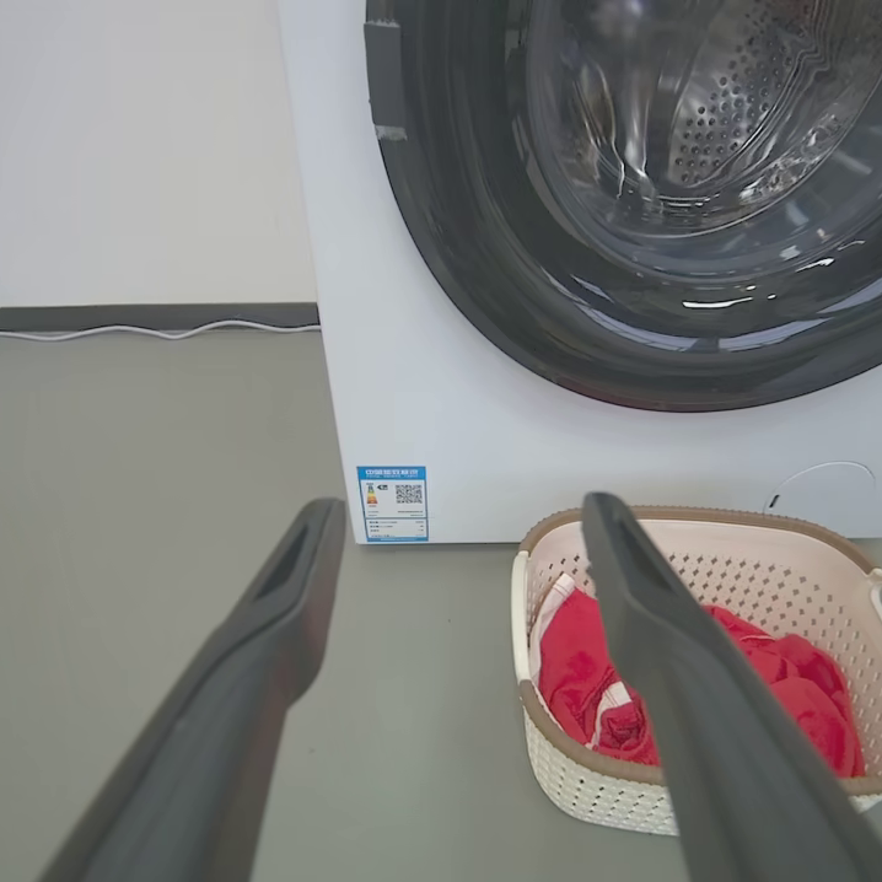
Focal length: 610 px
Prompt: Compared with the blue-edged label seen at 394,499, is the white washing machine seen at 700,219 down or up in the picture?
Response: up

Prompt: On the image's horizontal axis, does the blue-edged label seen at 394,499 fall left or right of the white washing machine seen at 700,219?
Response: left

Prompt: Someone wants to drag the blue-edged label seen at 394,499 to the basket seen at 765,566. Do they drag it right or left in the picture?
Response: right

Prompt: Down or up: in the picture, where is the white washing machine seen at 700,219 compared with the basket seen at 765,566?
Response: up

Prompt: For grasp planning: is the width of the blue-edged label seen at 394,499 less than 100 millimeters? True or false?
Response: True

